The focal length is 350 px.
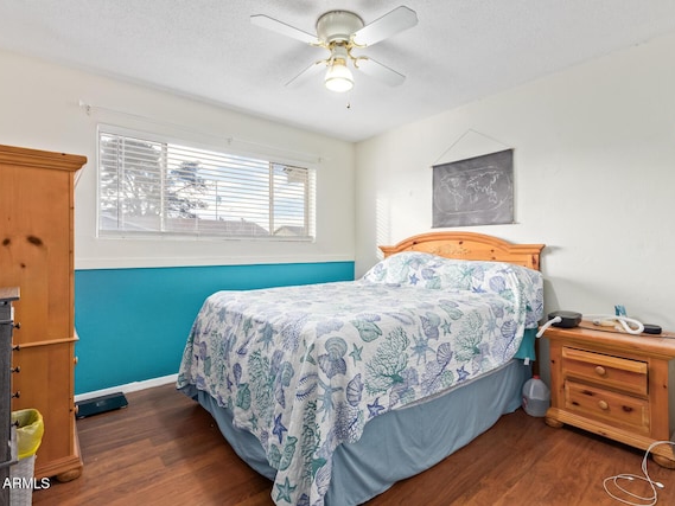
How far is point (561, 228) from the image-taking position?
259 cm

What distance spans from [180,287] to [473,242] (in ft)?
8.47

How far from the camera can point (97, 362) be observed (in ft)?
8.71

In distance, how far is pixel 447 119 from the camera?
10.9 ft

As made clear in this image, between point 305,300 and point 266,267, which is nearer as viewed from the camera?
point 305,300

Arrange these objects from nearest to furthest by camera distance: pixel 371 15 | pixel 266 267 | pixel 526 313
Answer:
pixel 371 15
pixel 526 313
pixel 266 267

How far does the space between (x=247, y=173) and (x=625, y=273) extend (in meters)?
3.17

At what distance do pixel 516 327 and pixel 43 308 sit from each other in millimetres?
2608

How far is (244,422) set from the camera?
1737mm

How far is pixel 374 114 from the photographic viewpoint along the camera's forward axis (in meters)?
3.40

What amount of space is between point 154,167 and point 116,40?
0.95 m

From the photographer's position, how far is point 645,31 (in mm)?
2081

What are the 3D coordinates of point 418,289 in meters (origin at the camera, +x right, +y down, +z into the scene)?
(0.63, 0.29, 2.70)

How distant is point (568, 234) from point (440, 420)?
170cm

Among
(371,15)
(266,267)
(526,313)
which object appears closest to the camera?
(371,15)

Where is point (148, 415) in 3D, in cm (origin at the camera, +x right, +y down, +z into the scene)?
(-126, 109, 237)

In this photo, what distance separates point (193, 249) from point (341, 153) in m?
2.08

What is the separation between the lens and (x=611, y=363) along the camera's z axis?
1931 mm

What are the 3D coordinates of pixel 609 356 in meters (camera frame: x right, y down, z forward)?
(1.55, 0.59, 1.96)

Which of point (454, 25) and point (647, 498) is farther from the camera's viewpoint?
point (454, 25)

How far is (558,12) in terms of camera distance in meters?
1.90

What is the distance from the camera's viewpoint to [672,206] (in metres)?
2.09
